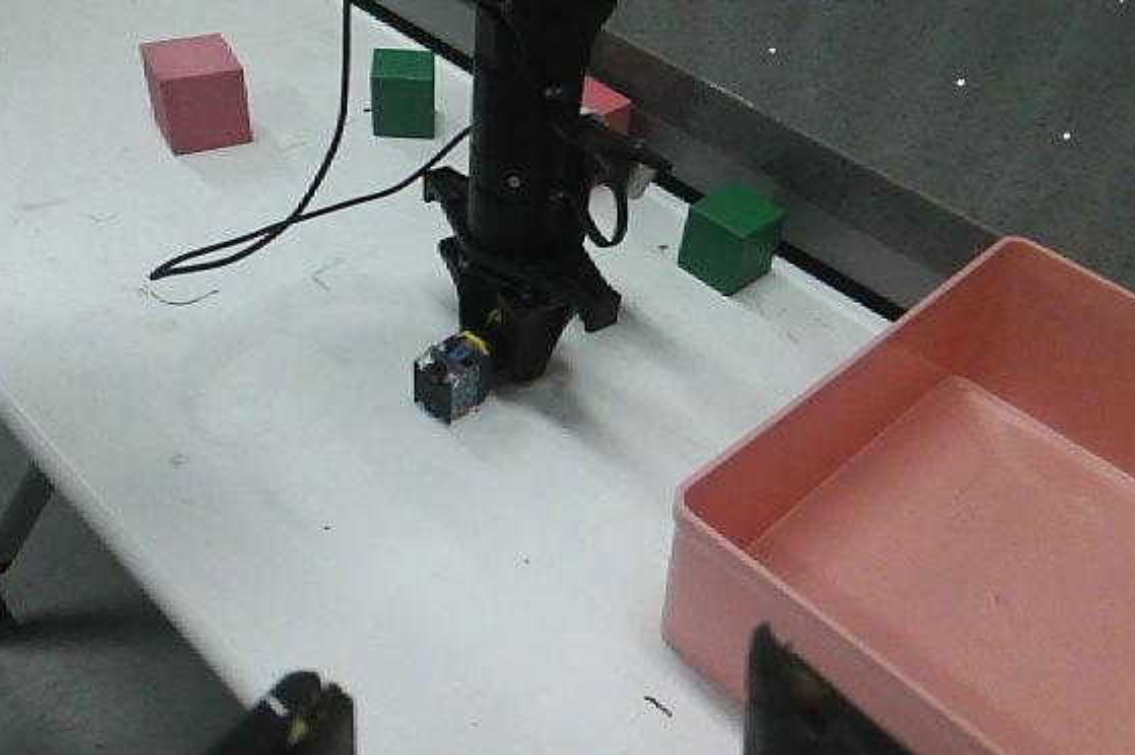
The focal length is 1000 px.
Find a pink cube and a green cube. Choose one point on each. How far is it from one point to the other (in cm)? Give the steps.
Pink cube: at (193, 72), depth: about 71.2 cm
Green cube: at (736, 224), depth: about 66.0 cm
Offset in the image plane: about 39.1 cm
Depth offset = 71.2 - 66.0 = 5.2 cm
Straight-line distance = sqrt(offset in the image plane^2 + depth offset^2) = sqrt(39.1^2 + 5.2^2) = 39.4 cm
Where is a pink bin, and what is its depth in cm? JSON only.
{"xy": [951, 526], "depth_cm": 55.8}
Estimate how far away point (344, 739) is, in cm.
11.0
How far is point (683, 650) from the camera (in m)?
0.49
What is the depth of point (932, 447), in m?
0.60
